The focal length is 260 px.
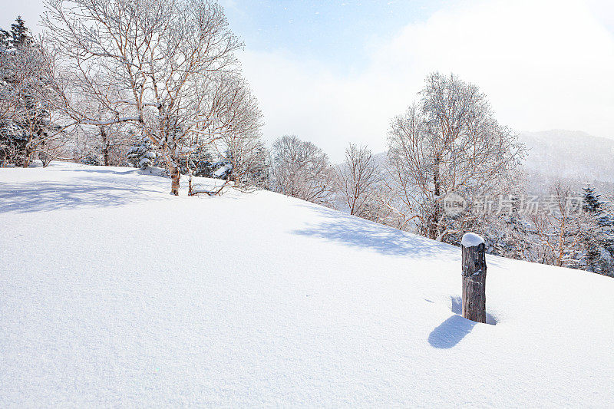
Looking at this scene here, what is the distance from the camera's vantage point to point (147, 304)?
240 cm

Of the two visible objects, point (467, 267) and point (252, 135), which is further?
point (252, 135)

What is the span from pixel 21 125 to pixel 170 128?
15.0 m

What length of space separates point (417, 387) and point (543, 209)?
2107cm

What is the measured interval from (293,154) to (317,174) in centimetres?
531

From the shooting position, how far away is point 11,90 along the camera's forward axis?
1110cm

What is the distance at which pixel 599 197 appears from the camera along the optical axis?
18.0 meters

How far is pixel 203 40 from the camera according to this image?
8.20 meters

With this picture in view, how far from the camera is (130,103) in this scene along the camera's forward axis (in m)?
7.75

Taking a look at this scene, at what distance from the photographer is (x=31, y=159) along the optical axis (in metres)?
16.8

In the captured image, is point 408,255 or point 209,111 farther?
point 209,111

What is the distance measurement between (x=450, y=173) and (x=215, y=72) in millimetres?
9959

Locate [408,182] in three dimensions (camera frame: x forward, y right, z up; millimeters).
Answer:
(12188, 4843, 1060)

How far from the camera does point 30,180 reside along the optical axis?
7.50m

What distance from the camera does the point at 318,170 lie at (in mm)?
28281

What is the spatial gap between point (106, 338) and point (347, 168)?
19.9 meters

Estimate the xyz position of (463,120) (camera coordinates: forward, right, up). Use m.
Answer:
(10.60, 6.50, 3.47)

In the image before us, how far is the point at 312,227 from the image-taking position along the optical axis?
6090mm

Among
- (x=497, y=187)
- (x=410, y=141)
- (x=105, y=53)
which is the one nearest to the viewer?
(x=105, y=53)

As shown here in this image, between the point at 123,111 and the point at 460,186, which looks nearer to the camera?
the point at 123,111

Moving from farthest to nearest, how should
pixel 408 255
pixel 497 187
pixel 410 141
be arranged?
pixel 410 141 → pixel 497 187 → pixel 408 255

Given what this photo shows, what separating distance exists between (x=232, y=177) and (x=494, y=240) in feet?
42.5

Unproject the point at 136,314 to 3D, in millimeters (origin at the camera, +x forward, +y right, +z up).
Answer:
(2244, -1491, -969)
